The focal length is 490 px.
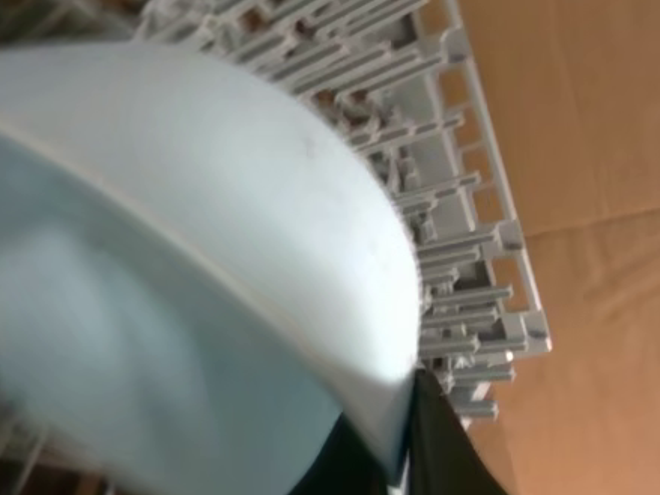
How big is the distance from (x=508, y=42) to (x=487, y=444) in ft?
1.50

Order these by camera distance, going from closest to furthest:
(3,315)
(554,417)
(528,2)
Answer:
(3,315), (528,2), (554,417)

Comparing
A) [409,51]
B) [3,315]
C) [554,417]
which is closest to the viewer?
[3,315]

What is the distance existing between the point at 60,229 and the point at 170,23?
19.9 centimetres

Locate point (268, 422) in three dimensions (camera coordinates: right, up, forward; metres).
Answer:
(-0.016, -0.045, 0.131)

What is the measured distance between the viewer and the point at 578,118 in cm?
48.4

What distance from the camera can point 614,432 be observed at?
0.53 meters

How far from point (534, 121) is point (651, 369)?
299 millimetres

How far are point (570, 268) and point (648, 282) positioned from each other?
0.08 m

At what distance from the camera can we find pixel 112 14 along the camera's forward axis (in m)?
0.26

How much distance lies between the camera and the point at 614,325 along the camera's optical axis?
50.6 cm

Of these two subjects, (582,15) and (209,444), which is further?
(582,15)

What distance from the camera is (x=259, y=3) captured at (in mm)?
329

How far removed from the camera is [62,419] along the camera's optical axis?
0.460ft

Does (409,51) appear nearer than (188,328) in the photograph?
No

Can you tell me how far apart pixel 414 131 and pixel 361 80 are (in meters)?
0.07

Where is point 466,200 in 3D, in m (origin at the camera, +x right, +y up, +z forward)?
(0.137, 0.047, 0.476)

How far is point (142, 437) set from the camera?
0.461 ft

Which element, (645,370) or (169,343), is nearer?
(169,343)

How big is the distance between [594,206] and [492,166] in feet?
0.44

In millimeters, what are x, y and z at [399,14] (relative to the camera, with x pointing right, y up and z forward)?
(62, 207, 424)

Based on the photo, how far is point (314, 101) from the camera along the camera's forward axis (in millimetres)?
379

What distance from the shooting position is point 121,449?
139 millimetres
